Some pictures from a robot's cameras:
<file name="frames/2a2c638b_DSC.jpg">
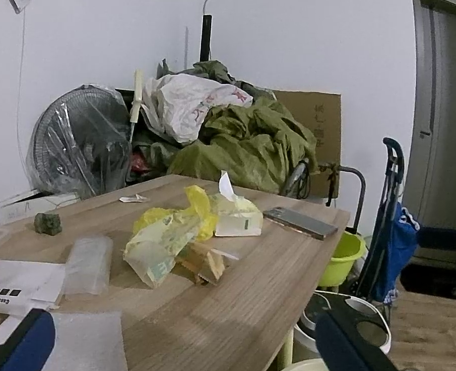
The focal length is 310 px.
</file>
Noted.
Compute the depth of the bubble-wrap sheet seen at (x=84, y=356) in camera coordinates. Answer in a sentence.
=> From the lens, the bubble-wrap sheet seen at (x=84, y=356) is about 9.7 inches away.
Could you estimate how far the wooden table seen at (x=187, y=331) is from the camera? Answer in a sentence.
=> The distance from the camera to the wooden table seen at (x=187, y=331) is 12.5 inches.
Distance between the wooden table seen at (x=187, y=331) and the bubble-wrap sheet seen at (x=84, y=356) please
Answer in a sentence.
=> The segment joining the wooden table seen at (x=187, y=331) and the bubble-wrap sheet seen at (x=84, y=356) has a length of 4.7 inches.
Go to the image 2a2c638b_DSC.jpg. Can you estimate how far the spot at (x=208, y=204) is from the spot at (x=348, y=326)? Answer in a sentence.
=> The Euclidean distance from the spot at (x=348, y=326) to the spot at (x=208, y=204) measures 15.4 inches.
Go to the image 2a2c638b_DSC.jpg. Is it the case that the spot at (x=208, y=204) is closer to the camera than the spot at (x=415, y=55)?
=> Yep.
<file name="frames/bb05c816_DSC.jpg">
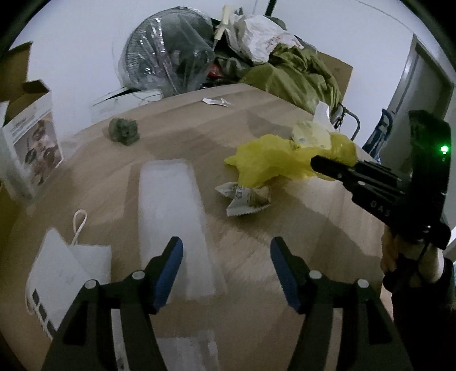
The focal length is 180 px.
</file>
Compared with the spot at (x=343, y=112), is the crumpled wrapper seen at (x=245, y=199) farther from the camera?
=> Nope.
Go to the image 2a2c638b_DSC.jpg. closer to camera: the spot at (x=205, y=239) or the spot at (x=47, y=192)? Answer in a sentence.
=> Comparing the spot at (x=205, y=239) and the spot at (x=47, y=192), the smaller distance from the camera belongs to the spot at (x=205, y=239).
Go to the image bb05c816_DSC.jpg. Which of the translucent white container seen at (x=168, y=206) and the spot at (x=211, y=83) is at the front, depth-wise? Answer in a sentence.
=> Between the spot at (x=211, y=83) and the translucent white container seen at (x=168, y=206), the nearer to the camera turns out to be the translucent white container seen at (x=168, y=206).
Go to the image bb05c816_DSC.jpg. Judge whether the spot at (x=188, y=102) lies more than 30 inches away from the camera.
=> Nope.
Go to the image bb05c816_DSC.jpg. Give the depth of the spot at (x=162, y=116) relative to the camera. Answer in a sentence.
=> Seen from the camera, the spot at (x=162, y=116) lies at a depth of 12.6 inches.
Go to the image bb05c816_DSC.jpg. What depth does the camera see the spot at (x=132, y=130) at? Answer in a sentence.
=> The camera sees the spot at (x=132, y=130) at a depth of 9.2 inches.
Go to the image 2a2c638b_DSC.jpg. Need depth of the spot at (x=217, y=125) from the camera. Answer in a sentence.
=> The estimated depth of the spot at (x=217, y=125) from the camera is 46.3 inches.
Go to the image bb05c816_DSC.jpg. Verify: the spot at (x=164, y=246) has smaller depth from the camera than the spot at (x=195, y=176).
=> Yep.
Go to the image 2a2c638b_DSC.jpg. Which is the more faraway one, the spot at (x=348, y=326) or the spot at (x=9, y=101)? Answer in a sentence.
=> Seen from the camera, of the spot at (x=348, y=326) and the spot at (x=9, y=101) the further one is the spot at (x=9, y=101).
